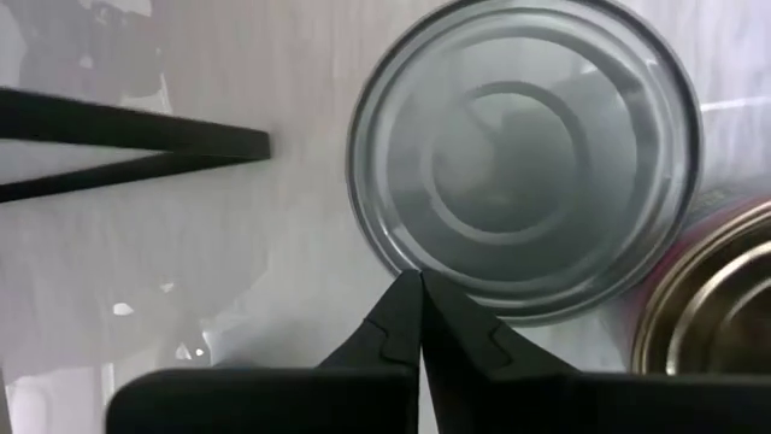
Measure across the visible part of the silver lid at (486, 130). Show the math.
Actual span ≈ 10.6 cm
Edges: (370, 80), (682, 215)
Span in the image = √((682 − 370)² + (215 − 80)²) = 340 px
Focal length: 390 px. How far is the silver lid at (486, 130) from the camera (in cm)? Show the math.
Depth = focal length × actual span ÷ span in the image = 390 × 10.6 ÷ 340 = 12.2 cm
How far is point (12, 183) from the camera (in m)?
0.22
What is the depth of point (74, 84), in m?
0.19
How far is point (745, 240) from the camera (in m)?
0.10
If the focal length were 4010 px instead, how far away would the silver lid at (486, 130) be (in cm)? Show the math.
Depth = focal length × actual span ÷ span in the image = 4010 × 10.6 ÷ 340 = 125.0 cm
